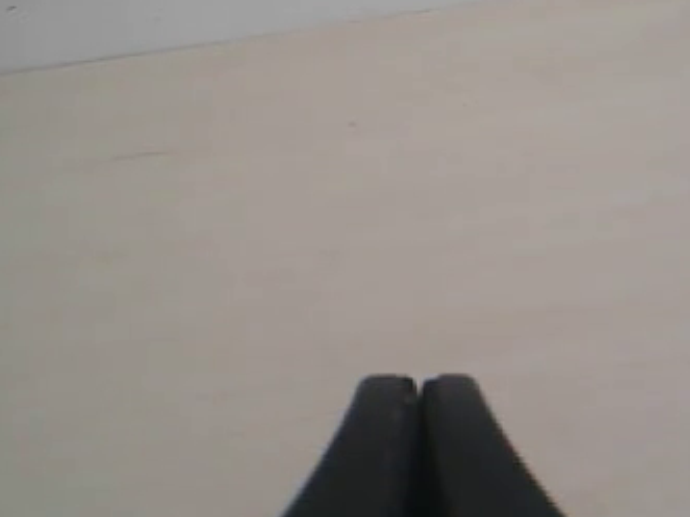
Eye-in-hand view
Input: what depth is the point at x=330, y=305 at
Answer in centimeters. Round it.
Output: 44 cm
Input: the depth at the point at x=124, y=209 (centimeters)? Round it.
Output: 52 cm
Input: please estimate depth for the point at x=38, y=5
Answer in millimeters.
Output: 658 mm
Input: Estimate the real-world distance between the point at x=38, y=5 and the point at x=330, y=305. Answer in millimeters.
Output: 339 mm
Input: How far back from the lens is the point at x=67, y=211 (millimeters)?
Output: 527 mm
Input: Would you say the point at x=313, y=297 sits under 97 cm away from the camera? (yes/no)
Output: yes
